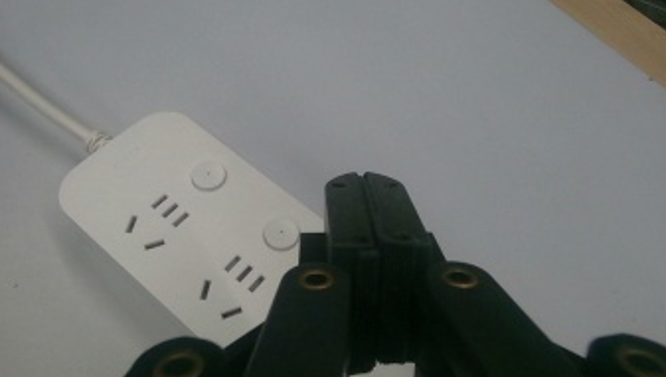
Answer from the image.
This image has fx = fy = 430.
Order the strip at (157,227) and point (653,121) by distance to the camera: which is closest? The strip at (157,227) is the nearer one.
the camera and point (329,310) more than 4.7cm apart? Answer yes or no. yes
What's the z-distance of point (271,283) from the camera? I'd say 6.6in.
